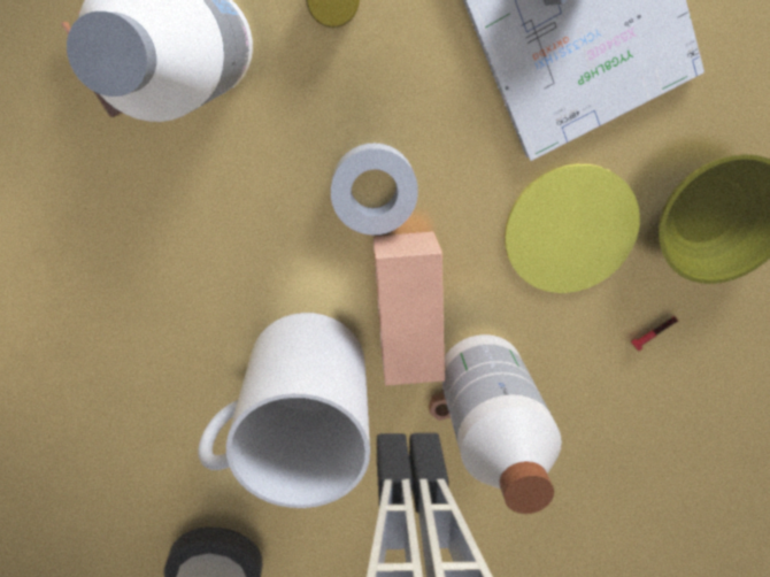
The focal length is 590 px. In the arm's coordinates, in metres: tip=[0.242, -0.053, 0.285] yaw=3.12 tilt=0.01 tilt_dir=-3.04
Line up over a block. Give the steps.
Block: pixel (410, 307)
Where the gripper would land: (370, 194)
Offset right in the picture ≈ 0.026 m
Offset up in the picture ≈ -0.068 m
Picture right, in the arm's axes = (cos(yaw), sin(yaw)) = (cos(3.12), sin(3.12)) = (-1.000, 0.022)
Picture up, in the arm's axes = (-sin(yaw), cos(yaw)) = (-0.022, -1.000)
Move = offset right × picture right + offset up × picture up = 0.026 × (-1.000, 0.022) + (-0.068) × (-0.022, -1.000) = (-0.025, 0.069) m
Target = tip + move = (0.242, -0.053) + (-0.025, 0.069) = (0.217, 0.016) m
Length of the move = √((-0.025)² + 0.069²) = 0.073 m
Lined up already (within 0.02 m)? 0.073 ≥ 0.02, so no
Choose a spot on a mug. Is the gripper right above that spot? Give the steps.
Mug: pixel (298, 431)
Where the gripper would land: (370, 194)
Offset right in the picture ≈ -0.058 m
Offset up in the picture ≈ -0.180 m
Picture right, in the arm's axes = (cos(yaw), sin(yaw)) = (cos(3.12), sin(3.12)) = (-1.000, 0.022)
Picture up, in the arm's axes = (-sin(yaw), cos(yaw)) = (-0.022, -1.000)
Move = offset right × picture right + offset up × picture up = -0.058 × (-1.000, 0.022) + (-0.180) × (-0.022, -1.000) = (0.062, 0.179) m
Target = tip + move = (0.242, -0.053) + (0.062, 0.179) = (0.304, 0.126) m
Length of the move = √(0.062² + 0.179²) = 0.189 m
Lined up (within 0.02 m)? 0.189 ≥ 0.02, so no
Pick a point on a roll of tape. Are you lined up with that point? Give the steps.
Roll of tape: pixel (383, 214)
Where the gripper would land: (370, 194)
Offset right in the picture ≈ 0.008 m
Offset up in the picture ≈ -0.010 m
Picture right, in the arm's axes = (cos(yaw), sin(yaw)) = (cos(3.12), sin(3.12)) = (-1.000, 0.022)
Picture up, in the arm's axes = (-sin(yaw), cos(yaw)) = (-0.022, -1.000)
Move = offset right × picture right + offset up × picture up = 0.008 × (-1.000, 0.022) + (-0.010) × (-0.022, -1.000) = (-0.008, 0.010) m
Target = tip + move = (0.242, -0.053) + (-0.008, 0.010) = (0.234, -0.043) m
Length of the move = √((-0.008)² + 0.010²) = 0.013 m
Lined up (within 0.02 m)? 0.013 < 0.02, so yes
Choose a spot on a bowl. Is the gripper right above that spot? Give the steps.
Bowl: pixel (718, 221)
Where the gripper would land: (370, 194)
Offset right in the picture ≈ 0.252 m
Offset up in the picture ≈ -0.024 m
Picture right, in the arm's axes = (cos(yaw), sin(yaw)) = (cos(3.12), sin(3.12)) = (-1.000, 0.022)
Picture up, in the arm's axes = (-sin(yaw), cos(yaw)) = (-0.022, -1.000)
Move = offset right × picture right + offset up × picture up = 0.252 × (-1.000, 0.022) + (-0.024) × (-0.022, -1.000) = (-0.251, 0.030) m
Target = tip + move = (0.242, -0.053) + (-0.251, 0.030) = (-0.009, -0.023) m
Length of the move = √((-0.251)² + 0.030²) = 0.253 m
Lined up (within 0.02 m)? 0.253 ≥ 0.02, so no
